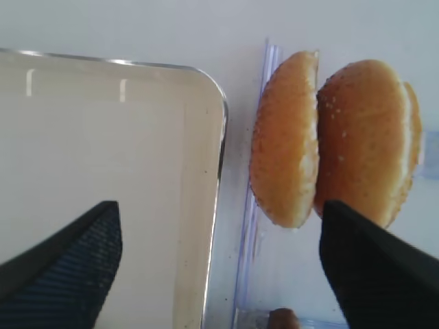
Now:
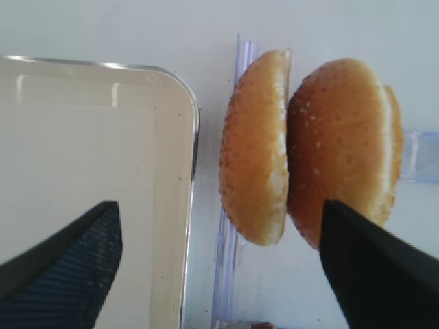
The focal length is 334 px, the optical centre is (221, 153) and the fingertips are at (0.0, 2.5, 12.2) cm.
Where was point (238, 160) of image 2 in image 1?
[272, 145]
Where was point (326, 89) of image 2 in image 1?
[351, 85]
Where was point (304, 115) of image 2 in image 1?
[330, 109]
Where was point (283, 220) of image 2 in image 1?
[311, 201]
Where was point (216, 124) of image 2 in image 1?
[241, 122]
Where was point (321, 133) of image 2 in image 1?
[346, 124]
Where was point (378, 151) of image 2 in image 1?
[398, 139]
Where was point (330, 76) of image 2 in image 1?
[355, 74]
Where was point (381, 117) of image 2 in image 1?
[401, 109]
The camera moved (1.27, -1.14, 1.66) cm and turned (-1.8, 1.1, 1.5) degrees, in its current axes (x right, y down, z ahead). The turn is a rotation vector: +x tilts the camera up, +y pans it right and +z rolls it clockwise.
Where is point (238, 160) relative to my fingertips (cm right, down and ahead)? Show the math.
Match in image 1: (272, 145)
Lens distortion: small
Without the rotation = (272, 145) rotated by (1.8, -1.1, -1.5) degrees = (265, 133)
Parallax in x = 265 - 238 = 27 px
Pixels from centre = 265 - 221 = 44 px
Depth = (focal length * move right - pixels from centre * move ahead) / parallax = (334 * 1.27 - 44 * 1.66) / 27 = (424.18 - 73.04) / 27 = 351.14 / 27 = 13.0 cm
Right of the camera = (x - centre x) * depth / focal length = (238 - 221) * 13.0 / 334 = 0.7 cm
Down from the camera = (y - centre y) * depth / focal length = (160 - 153) * 13.0 / 334 = 0.3 cm
From the fingertips = (right, down, depth) - fingertips = (0.7, 0.3, 13.0) - (0.0, 2.5, 12.2) = (0.7, -2.2, 0.8) cm
Would closing now pinch that exact spot? no
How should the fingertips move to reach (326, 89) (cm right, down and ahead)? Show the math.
Match in image 1: (351, 85)
Lens distortion: small
Without the rotation = (351, 85) rotated by (1.8, -1.1, -1.5) degrees = (343, 71)
Parallax in y = 71 - 89 = -18 px
Pixels from centre = 71 - 153 = -82 px
Depth = (focal length * move down - pixels from centre * move ahead) / parallax = (334 * (-1.14) - (-82) * 1.66) / (-18) = (-380.76 - (-136.12)) / (-18) = -244.64 / (-18) = 13.6 cm
Right of the camera = (x - centre x) * depth / focal length = (326 - 221) * 13.6 / 334 = 4.3 cm
Down from the camera = (y - centre y) * depth / focal length = (89 - 153) * 13.6 / 334 = -2.6 cm
From the fingertips = (right, down, depth) - fingertips = (4.3, -2.6, 13.6) - (0.0, 2.5, 12.2) = (4.3, -5.1, 1.4) cm
Would closing now pinch that exact spot? no
